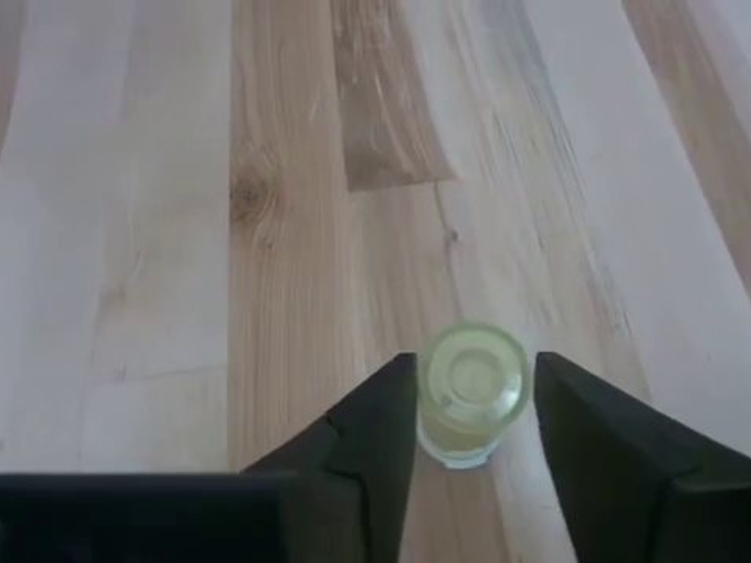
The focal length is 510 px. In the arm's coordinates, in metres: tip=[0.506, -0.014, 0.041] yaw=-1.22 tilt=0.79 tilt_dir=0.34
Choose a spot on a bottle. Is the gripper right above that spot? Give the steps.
Bottle: pixel (470, 393)
Spot straight below the gripper: (477, 370)
Error right in the picture ≈ -0.002 m
Error up in the picture ≈ -0.006 m
Picture right, in the arm's axes = (cos(yaw), sin(yaw)) = (cos(-1.22), sin(-1.22)) = (0.344, -0.939)
Picture up, in the arm's axes = (-sin(yaw), cos(yaw)) = (0.939, 0.344)
Move = error right × picture right + error up × picture up = -0.002 × (0.344, -0.939) + (-0.006) × (0.939, 0.344) = (-0.006, 0.000) m
New position = tip + move = (0.506, -0.014) + (-0.006, 0.000) = (0.500, -0.014) m
Distance to move = √((-0.006)² + 0.000²) = 0.006 m
Lined up (within 0.02 m)? 0.006 < 0.02, so yes
